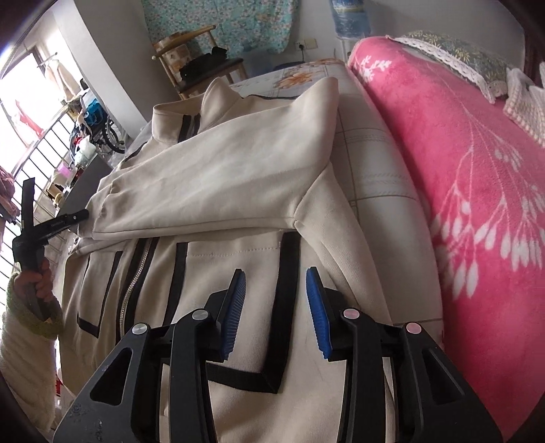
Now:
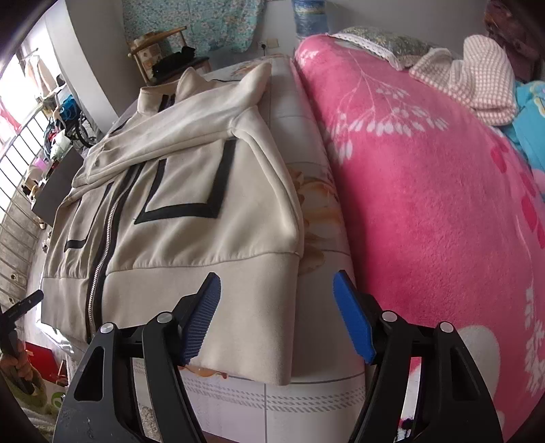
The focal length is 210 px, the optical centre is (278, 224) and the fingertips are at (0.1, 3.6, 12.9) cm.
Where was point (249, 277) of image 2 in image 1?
out of view
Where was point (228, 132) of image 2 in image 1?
[287, 222]
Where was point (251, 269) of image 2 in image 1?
out of view
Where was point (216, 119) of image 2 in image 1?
[265, 194]
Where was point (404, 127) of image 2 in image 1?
[536, 246]
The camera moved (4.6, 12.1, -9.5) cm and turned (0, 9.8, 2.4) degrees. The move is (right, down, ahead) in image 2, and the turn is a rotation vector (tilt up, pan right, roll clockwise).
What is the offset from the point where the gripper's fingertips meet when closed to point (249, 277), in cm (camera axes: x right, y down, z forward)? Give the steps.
In image 1: out of view, so can't triangulate
Depth ~ 14.6 cm
Right of the camera = (x - centre x) * depth / focal length = (249 - 278) * 14.6 / 210 = -2.0 cm
Down from the camera = (y - centre y) * depth / focal length = (277 - 224) * 14.6 / 210 = 3.7 cm
Offset = (right, down, depth) - fingertips = (-2.0, 3.7, 14.6) - (0.1, 3.6, 12.9) = (-2.1, 0.1, 1.7) cm
Between the fingers? no
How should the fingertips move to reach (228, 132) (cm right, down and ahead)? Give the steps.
In image 1: (287, 222)
Lens distortion: too large to triangulate
Depth ~ 25.2 cm
Right of the camera ~ -6.6 cm
Down from the camera ~ -12.1 cm
Offset = (right, down, depth) - fingertips = (-6.6, -12.1, 25.2) - (0.1, 3.6, 12.9) = (-6.7, -15.7, 12.3) cm
Between the fingers? no
